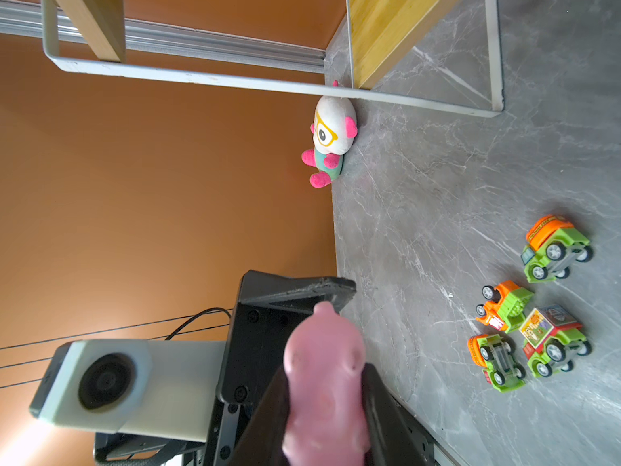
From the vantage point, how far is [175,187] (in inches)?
26.40

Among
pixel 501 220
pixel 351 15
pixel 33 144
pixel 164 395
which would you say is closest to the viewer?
pixel 164 395

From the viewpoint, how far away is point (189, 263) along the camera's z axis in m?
0.685

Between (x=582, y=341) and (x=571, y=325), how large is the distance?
14 millimetres

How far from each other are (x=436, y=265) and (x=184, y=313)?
591mm

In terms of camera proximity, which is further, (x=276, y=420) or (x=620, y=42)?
(x=620, y=42)

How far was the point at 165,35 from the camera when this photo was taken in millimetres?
650

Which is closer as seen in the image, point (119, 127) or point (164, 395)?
point (164, 395)

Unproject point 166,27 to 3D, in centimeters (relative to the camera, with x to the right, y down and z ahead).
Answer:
(-33.3, -44.7, 64.2)

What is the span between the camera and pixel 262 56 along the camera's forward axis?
0.717 m

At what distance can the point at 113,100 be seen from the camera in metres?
0.632

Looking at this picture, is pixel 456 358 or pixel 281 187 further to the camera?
pixel 281 187

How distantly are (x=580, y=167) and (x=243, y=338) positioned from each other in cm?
28.0

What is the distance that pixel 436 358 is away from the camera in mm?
383

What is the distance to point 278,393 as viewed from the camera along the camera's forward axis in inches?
3.18

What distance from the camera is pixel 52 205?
60.7cm

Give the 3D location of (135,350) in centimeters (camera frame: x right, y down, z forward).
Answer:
(-9.0, 5.6, 14.8)

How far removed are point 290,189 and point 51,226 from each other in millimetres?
520

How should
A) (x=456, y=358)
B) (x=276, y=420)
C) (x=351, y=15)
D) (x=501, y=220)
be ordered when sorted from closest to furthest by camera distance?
(x=276, y=420) → (x=351, y=15) → (x=501, y=220) → (x=456, y=358)

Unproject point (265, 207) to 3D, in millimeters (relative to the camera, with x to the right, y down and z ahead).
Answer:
(-117, -64, 731)

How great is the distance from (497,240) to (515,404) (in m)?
0.159

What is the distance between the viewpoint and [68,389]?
0.417 feet

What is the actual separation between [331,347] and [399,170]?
396 mm
